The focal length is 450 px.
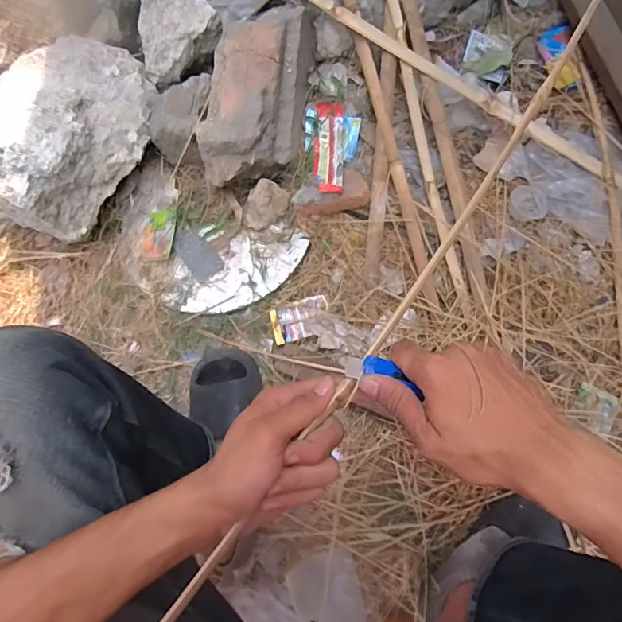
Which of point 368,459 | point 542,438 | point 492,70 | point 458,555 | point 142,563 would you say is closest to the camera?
point 542,438

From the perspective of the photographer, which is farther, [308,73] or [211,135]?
[308,73]

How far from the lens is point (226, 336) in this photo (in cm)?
83.2

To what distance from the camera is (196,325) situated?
84.2 cm

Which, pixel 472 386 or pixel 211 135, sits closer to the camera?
pixel 472 386

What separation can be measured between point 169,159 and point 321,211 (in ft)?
1.010

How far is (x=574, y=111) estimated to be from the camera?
0.821 m

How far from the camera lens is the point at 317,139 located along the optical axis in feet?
2.822

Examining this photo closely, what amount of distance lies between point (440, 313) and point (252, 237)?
0.379 meters

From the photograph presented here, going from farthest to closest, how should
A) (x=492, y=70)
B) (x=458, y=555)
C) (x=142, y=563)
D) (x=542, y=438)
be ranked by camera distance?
(x=492, y=70) → (x=458, y=555) → (x=142, y=563) → (x=542, y=438)

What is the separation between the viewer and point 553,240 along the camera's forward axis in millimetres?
772

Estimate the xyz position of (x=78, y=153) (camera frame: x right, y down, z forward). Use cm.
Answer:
(-37.2, -25.5, 74.3)

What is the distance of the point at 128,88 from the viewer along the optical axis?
0.829m

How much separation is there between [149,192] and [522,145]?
0.743 metres

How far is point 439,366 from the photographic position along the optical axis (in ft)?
0.996

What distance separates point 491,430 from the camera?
0.288 meters

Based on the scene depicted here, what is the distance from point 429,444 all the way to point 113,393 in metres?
0.282

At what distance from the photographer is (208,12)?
2.634 feet

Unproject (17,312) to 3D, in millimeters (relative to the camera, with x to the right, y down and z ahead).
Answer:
(-545, 0, 890)

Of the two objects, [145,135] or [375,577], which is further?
[145,135]

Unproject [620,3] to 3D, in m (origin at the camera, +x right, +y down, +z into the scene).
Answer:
(0.573, -0.571, 0.763)

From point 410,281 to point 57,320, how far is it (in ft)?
2.171

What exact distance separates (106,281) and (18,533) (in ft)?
1.956
